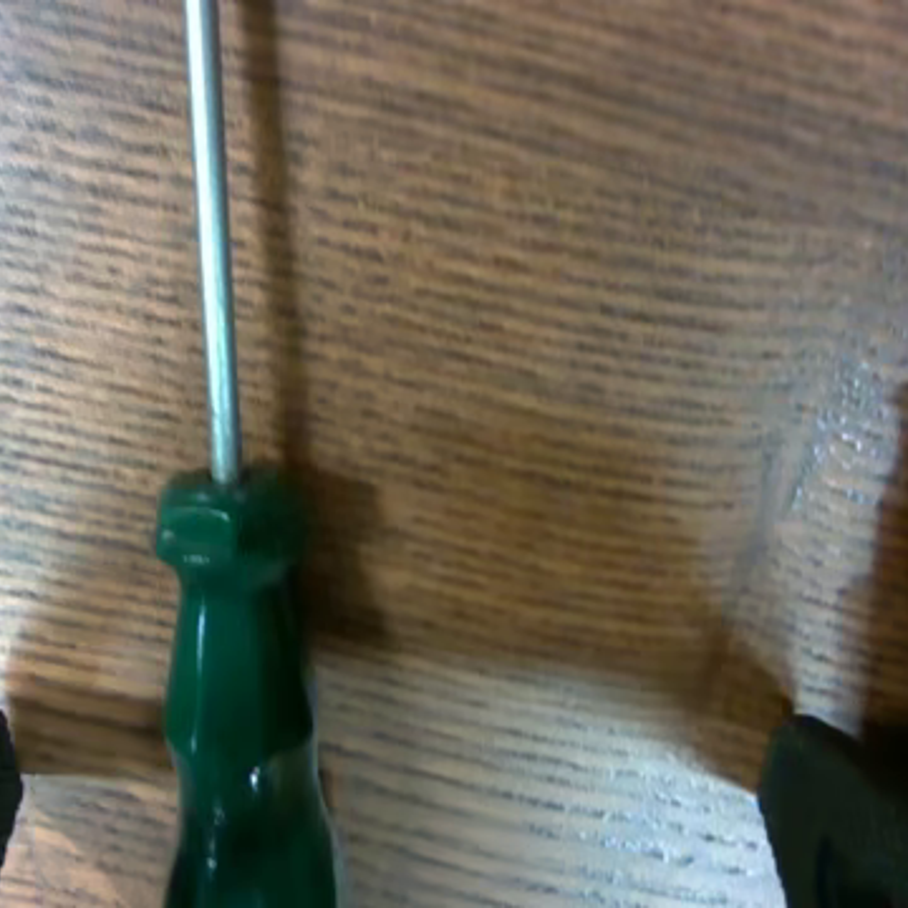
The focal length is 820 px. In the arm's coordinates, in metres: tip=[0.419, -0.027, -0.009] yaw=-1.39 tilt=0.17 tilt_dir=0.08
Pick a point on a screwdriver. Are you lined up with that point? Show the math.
Screwdriver: pixel (256, 858)
Where the gripper would land: (389, 735)
Error right in the image ≈ -0.014 m
Error up in the image ≈ -0.005 m
Image right, in the arm's axes = (cos(yaw), sin(yaw)) = (cos(-1.39), sin(-1.39)) = (0.180, -0.984)
Image up, in the arm's axes = (-sin(yaw), cos(yaw)) = (0.984, 0.180)
Move = error right × image right + error up × image up = -0.014 × (0.180, -0.984) + (-0.005) × (0.984, 0.180) = (-0.007, 0.013) m
Target = tip + move = (0.419, -0.027) + (-0.007, 0.013) = (0.412, -0.014) m
Distance to move = √((-0.007)² + 0.013²) = 0.015 m
Lined up (within 0.02 m)? 0.015 < 0.02, so yes
